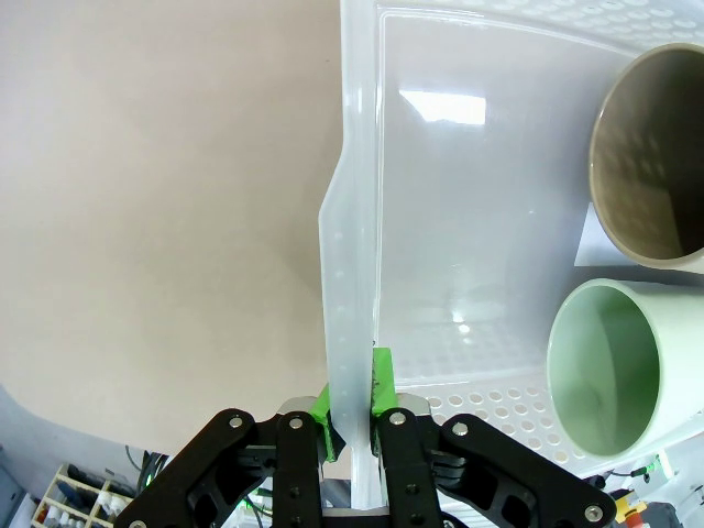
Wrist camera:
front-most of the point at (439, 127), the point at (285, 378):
the point at (439, 127)
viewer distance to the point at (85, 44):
15.5 cm
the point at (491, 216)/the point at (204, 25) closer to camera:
the point at (204, 25)
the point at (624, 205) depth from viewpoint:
15.5 cm
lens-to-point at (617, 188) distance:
15.7 cm
